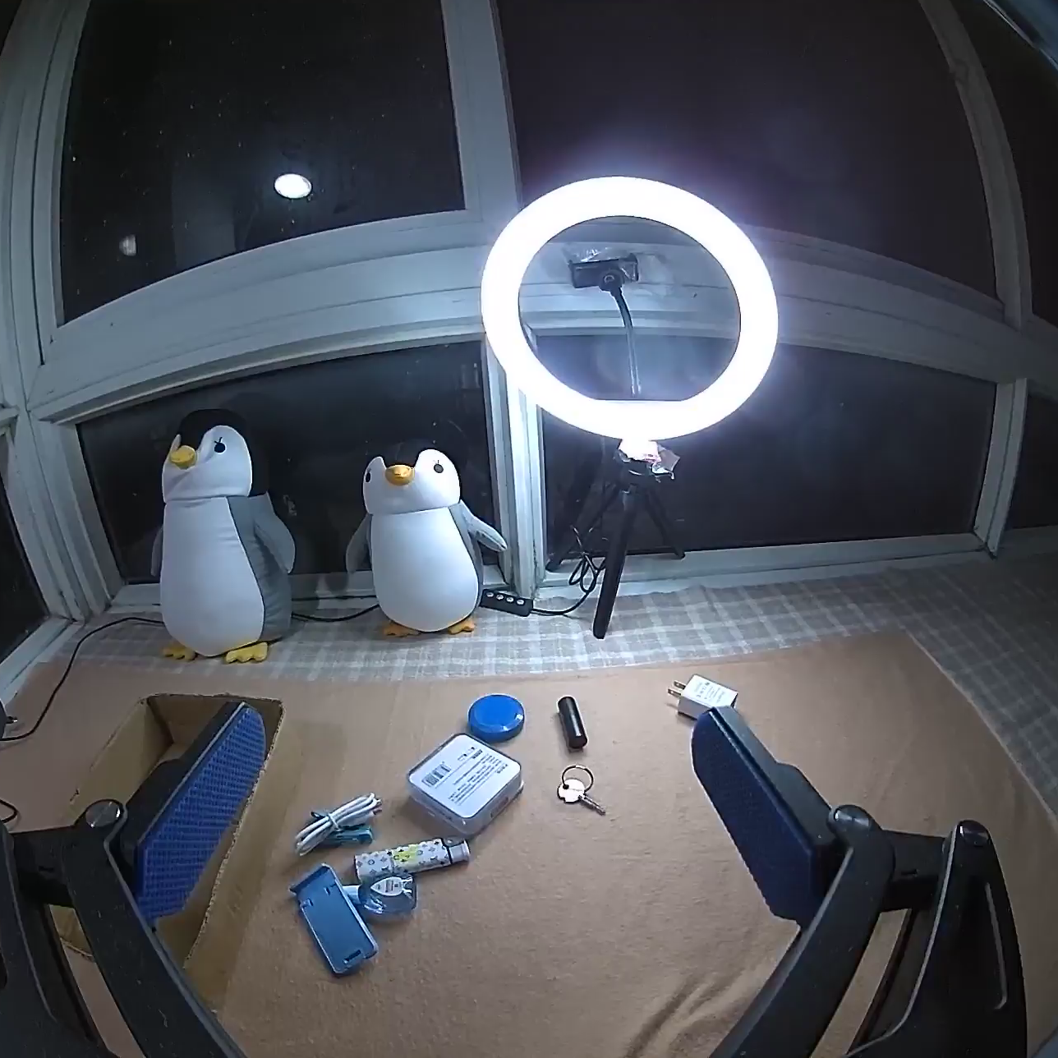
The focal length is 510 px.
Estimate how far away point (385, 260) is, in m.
0.456
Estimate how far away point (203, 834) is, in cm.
7.4
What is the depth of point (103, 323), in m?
0.481
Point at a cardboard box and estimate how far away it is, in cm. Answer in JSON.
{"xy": [161, 726], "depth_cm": 41.3}
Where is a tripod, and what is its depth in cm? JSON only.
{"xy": [636, 481], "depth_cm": 51.6}
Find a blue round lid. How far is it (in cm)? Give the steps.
Location: (499, 715)
Edges: (468, 718), (524, 718)
Span in pixels = 524 - 468 = 56 px
True span: about 4.9 cm
Distance = focal length * true span / span in pixels = 510 * 4.9 / 56 = 44.6 cm
